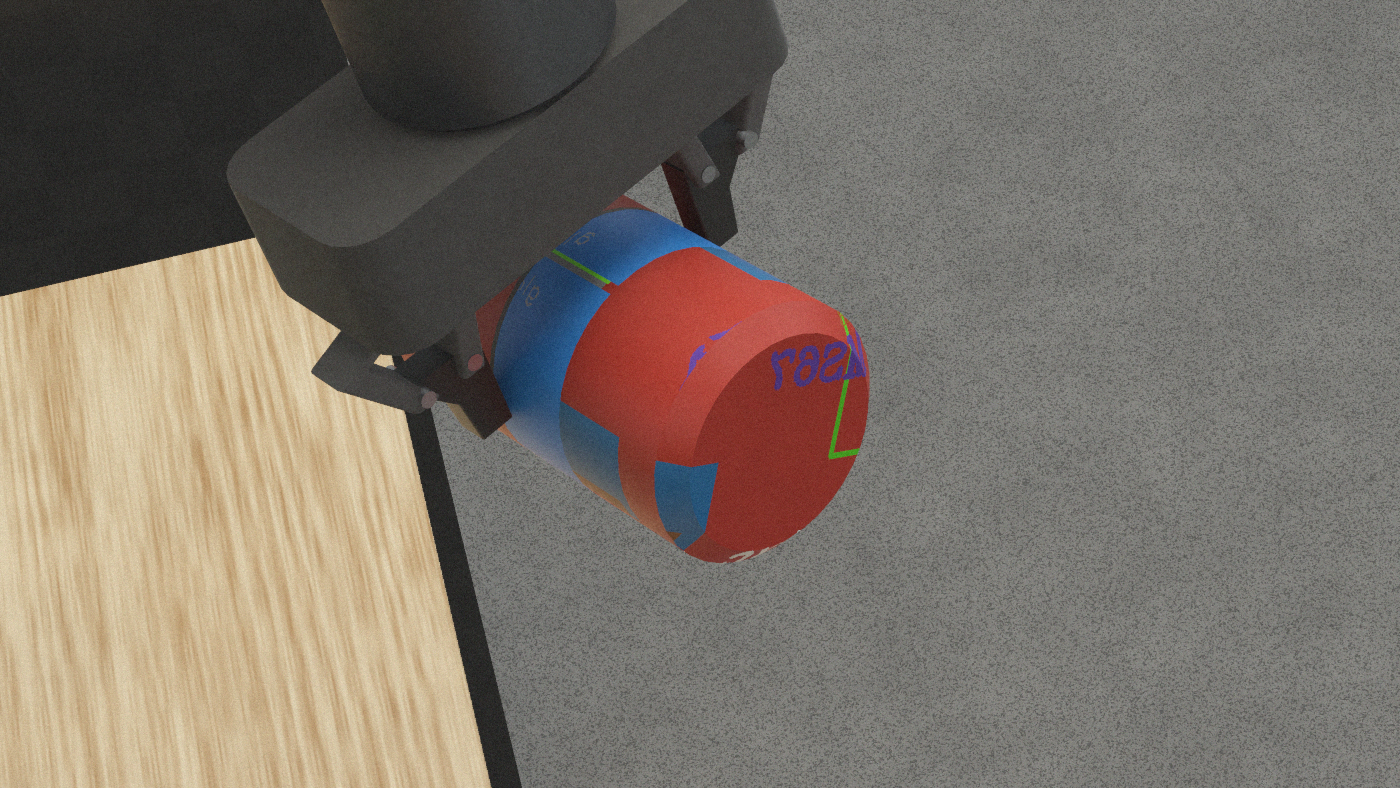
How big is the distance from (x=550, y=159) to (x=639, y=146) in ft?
0.088

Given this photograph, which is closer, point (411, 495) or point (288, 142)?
point (288, 142)

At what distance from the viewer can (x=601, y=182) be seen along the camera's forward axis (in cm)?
71.3

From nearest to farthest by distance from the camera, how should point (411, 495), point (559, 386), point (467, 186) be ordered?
point (467, 186)
point (559, 386)
point (411, 495)

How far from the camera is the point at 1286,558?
1.893 m

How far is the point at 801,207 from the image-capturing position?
2.125 metres

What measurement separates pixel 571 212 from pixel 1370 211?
1.453 meters

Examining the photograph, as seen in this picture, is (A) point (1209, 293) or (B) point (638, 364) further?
(A) point (1209, 293)

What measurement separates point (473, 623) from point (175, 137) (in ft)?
1.329

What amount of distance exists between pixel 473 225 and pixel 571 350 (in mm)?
57

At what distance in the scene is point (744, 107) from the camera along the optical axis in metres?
0.770

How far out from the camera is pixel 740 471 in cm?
72.8

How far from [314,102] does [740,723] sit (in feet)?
3.827

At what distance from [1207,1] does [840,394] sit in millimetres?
1549

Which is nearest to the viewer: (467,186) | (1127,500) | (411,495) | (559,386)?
(467,186)

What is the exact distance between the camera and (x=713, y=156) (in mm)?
770

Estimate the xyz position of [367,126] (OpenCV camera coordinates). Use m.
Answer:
(-0.078, -0.062, 0.707)

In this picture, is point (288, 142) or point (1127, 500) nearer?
point (288, 142)

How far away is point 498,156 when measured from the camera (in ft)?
2.259

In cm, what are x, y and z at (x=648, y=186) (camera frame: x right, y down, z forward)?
(-3.7, -14.7, 215.1)

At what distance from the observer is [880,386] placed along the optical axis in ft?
6.604

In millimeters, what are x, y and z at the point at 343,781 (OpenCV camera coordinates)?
(-123, 134, 1048)

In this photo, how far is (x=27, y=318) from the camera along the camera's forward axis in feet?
3.947
